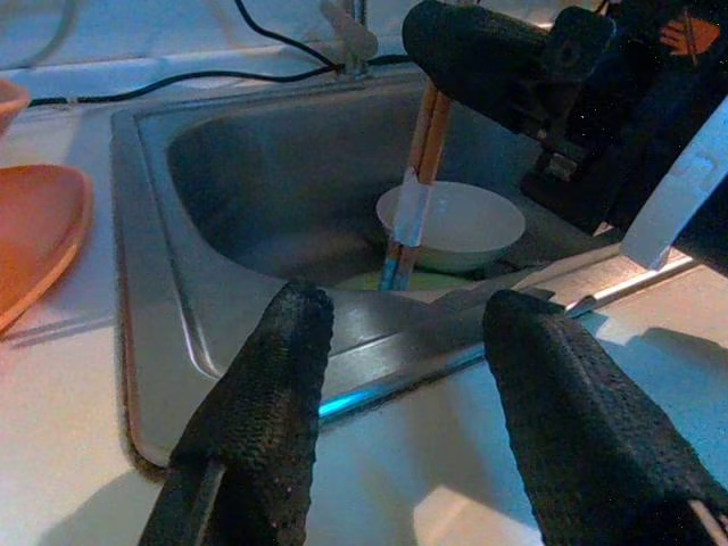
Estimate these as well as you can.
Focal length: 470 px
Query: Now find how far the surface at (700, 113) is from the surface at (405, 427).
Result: around 104mm
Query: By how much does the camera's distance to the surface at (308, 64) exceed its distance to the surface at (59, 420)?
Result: around 382mm
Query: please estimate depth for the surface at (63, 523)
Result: around 110mm
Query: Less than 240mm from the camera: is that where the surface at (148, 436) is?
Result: yes
